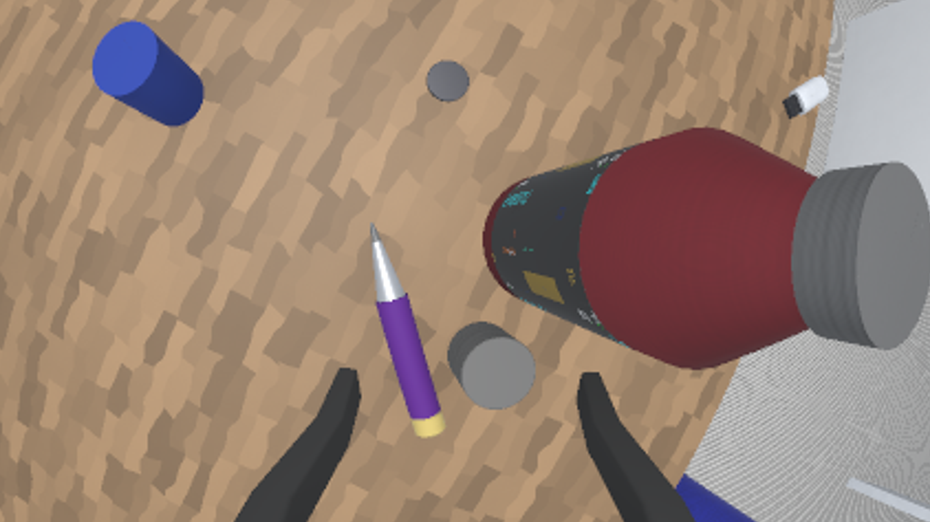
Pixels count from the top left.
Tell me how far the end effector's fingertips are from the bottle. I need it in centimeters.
9.4 centimetres.
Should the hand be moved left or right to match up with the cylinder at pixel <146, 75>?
Left.
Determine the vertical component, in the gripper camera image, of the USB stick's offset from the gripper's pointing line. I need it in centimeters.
Up: 7.6 centimetres.
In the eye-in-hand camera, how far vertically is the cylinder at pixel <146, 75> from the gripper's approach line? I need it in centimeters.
Up: 9.8 centimetres.
